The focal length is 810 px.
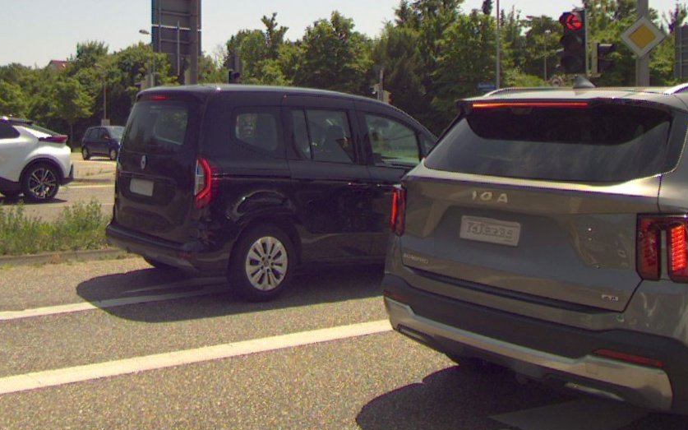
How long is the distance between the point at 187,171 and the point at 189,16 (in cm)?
2306

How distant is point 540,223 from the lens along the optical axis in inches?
155

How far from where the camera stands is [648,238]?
3656 millimetres

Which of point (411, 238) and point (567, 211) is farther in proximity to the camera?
point (411, 238)

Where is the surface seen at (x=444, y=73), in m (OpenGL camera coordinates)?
(6.98, 9.76, -59.75)

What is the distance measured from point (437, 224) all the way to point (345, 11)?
195ft

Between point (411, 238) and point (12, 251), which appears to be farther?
point (12, 251)

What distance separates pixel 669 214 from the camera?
3.56 meters

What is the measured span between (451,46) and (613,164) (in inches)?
2268

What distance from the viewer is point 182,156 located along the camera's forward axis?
6.60 m

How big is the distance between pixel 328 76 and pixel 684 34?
85.6 feet

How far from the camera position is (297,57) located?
65.7m

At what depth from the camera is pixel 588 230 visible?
378cm

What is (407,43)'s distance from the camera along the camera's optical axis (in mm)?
62215

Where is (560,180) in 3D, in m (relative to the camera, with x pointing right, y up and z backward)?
(0.93, 0.16, -3.85)

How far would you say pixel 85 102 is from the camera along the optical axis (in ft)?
236

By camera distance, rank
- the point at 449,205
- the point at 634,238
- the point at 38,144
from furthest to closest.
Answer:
1. the point at 38,144
2. the point at 449,205
3. the point at 634,238

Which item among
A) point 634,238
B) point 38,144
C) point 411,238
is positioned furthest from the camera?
point 38,144

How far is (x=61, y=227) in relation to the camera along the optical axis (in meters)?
9.01

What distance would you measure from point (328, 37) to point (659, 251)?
195 ft

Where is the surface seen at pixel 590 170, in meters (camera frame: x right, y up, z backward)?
(1.05, 0.20, -3.83)

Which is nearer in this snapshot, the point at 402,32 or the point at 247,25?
the point at 402,32

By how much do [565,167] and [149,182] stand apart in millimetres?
3887
